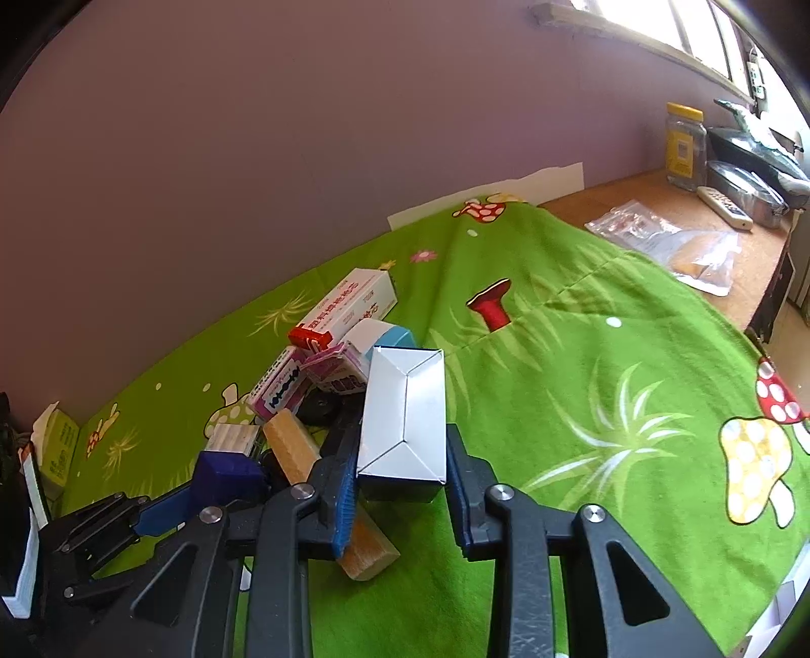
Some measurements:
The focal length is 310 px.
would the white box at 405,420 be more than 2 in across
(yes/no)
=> No
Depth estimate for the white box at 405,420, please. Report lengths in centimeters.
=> It's 10.0 cm away.
